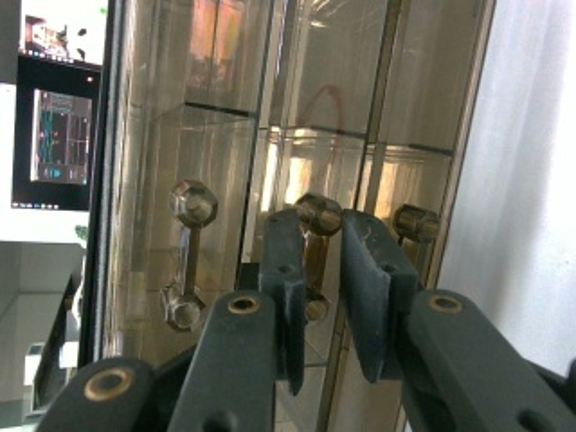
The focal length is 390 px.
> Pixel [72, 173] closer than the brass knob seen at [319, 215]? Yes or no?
No.
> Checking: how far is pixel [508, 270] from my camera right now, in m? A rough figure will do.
About 0.11 m.
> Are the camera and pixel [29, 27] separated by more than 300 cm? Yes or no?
No.
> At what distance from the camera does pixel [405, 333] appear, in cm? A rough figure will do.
About 7 cm.
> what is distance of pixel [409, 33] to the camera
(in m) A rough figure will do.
About 0.11 m.
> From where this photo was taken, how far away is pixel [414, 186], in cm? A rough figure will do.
About 12 cm.
